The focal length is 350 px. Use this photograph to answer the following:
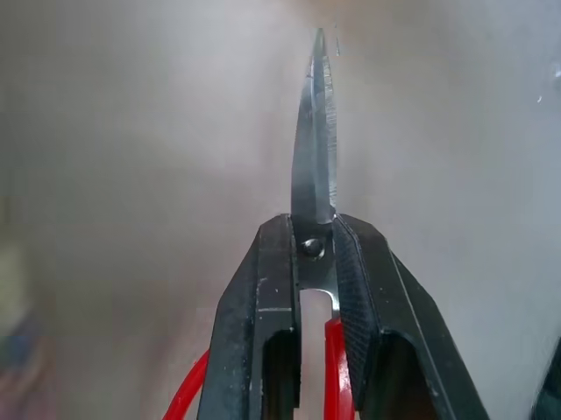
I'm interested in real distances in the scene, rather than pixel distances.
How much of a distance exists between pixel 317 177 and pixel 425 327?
0.048m

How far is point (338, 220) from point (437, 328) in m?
0.039

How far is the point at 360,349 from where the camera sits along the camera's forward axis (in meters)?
0.064

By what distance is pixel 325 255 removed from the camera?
94 millimetres

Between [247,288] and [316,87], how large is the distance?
5.8 centimetres

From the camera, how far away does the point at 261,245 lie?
7.8 centimetres

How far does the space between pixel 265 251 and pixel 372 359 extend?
3.0 centimetres

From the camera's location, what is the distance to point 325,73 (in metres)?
0.097

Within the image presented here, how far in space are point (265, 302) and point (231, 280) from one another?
0.036ft

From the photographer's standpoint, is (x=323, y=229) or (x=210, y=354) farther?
(x=323, y=229)

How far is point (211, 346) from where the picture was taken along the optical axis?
0.060 metres

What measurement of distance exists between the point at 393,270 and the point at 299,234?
0.030 m

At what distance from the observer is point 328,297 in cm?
11.1

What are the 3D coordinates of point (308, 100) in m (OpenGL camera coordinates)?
(0.008, 0.031, -0.095)

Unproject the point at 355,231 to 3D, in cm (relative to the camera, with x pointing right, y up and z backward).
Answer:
(1.8, -0.5, -8.5)

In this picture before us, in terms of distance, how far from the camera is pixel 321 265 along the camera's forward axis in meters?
0.093

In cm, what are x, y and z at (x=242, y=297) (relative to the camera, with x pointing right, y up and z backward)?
(-0.7, -1.7, -6.7)

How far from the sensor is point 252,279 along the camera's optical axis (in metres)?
0.070

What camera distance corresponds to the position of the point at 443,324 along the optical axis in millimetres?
63

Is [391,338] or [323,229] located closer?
[391,338]
